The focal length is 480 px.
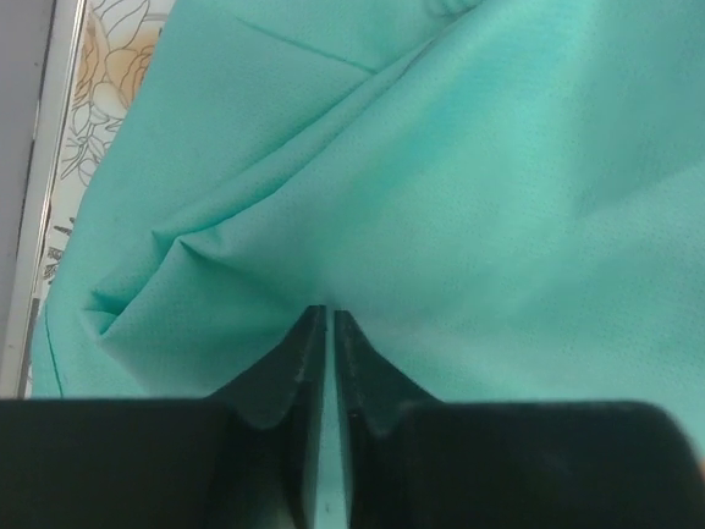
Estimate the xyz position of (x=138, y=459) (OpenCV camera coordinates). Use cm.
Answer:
(-1.4, 1.3, 3.1)

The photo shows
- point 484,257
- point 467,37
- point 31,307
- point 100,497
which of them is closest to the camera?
point 100,497

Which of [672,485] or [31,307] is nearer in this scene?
[672,485]

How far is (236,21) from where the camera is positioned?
137 mm

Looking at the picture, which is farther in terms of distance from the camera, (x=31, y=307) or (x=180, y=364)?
(x=31, y=307)

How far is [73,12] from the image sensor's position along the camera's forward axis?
0.171 m

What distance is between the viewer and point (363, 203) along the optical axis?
0.131 metres

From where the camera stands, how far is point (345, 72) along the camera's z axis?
0.131 metres

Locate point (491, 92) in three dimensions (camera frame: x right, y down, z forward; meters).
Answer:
(0.034, -0.042, 0.117)

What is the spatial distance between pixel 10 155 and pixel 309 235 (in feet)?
0.522

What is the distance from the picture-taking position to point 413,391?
0.084m

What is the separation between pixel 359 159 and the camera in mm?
125

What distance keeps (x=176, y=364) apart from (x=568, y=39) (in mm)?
132

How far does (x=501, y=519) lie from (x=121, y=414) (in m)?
0.026

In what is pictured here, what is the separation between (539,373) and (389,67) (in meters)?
0.094

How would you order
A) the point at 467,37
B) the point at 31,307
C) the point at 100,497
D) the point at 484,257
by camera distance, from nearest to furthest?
the point at 100,497 → the point at 467,37 → the point at 484,257 → the point at 31,307

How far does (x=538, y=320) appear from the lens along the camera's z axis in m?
0.134

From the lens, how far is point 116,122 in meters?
0.162

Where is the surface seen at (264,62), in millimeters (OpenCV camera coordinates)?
(-25, -58, 135)

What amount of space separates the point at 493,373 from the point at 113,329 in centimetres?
11.0

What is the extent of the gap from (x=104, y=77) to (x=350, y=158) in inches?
3.84

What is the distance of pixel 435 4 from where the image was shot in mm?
123
